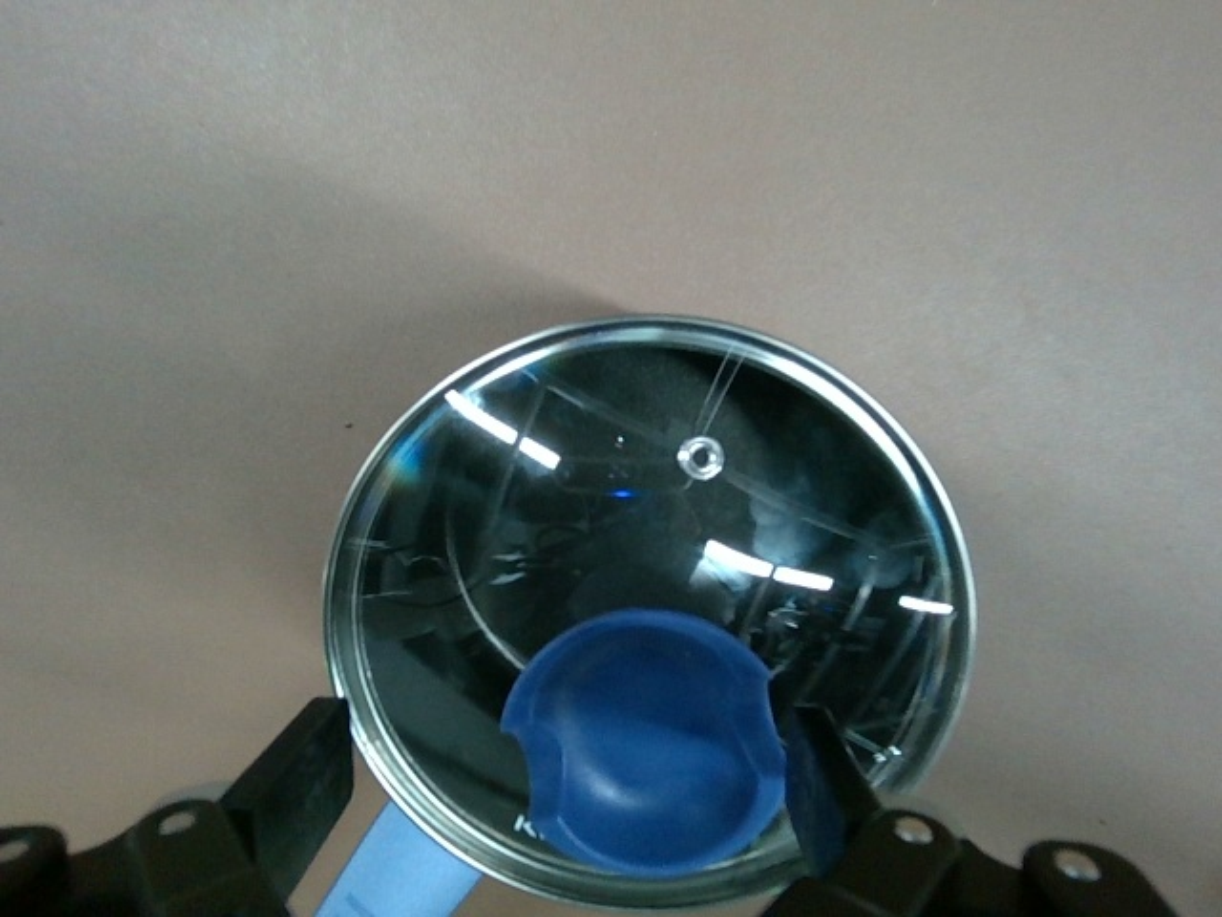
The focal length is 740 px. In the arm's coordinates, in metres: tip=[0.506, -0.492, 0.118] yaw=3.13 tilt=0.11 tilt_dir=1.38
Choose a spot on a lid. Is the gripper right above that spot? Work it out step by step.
Lid: pixel (684, 467)
Spot straight below the gripper: (570, 746)
Error right in the image ≈ 0.032 m
Error up in the image ≈ 0.044 m
Image right, in the arm's axes = (cos(yaw), sin(yaw)) = (cos(3.13), sin(3.13)) = (-1.000, 0.012)
Image up, in the arm's axes = (-sin(yaw), cos(yaw)) = (-0.012, -1.000)
Move = error right * image right + error up * image up = 0.032 * (-1.000, 0.012) + 0.044 * (-0.012, -1.000) = (-0.033, -0.044) m
Goal = tip + move = (0.506, -0.492) + (-0.033, -0.044) = (0.473, -0.536) m
Distance to move = sqrt((-0.033)^2 + (-0.044)^2) = 0.055 m
Lined up (within 0.02 m)? 0.055 >= 0.02, so no
